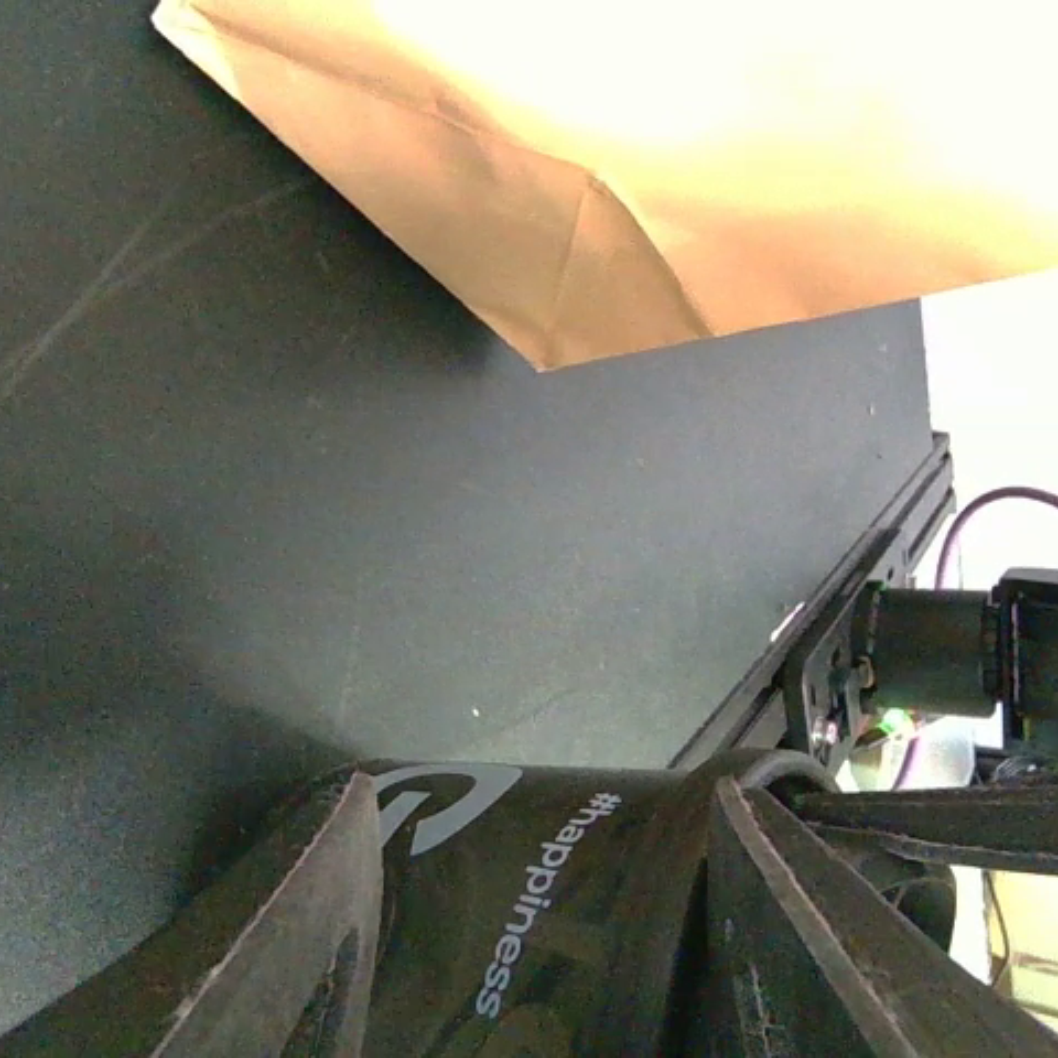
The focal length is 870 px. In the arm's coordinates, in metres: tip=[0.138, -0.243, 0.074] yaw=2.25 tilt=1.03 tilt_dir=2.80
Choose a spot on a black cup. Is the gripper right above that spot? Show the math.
Black cup: at (534, 915)
Where the gripper would land: (147, 735)
Gap right in the picture ~ 0.006 m
Gap up in the picture ~ -0.012 m
Picture right, in the arm's axes = (cos(yaw), sin(yaw)) = (cos(2.25), sin(2.25)) = (-0.628, 0.778)
Picture up, in the arm's axes = (-sin(yaw), cos(yaw)) = (-0.778, -0.628)
Move = gap right * picture right + gap up * picture up = 0.006 * (-0.628, 0.778) + (-0.012) * (-0.778, -0.628) = (0.006, 0.012) m
New position = tip + move = (0.138, -0.243) + (0.006, 0.012) = (0.144, -0.231) m
Length of the move = sqrt(0.006**2 + 0.012**2) = 0.013 m
Lined up (within 0.02 m)? 0.013 < 0.02, so yes
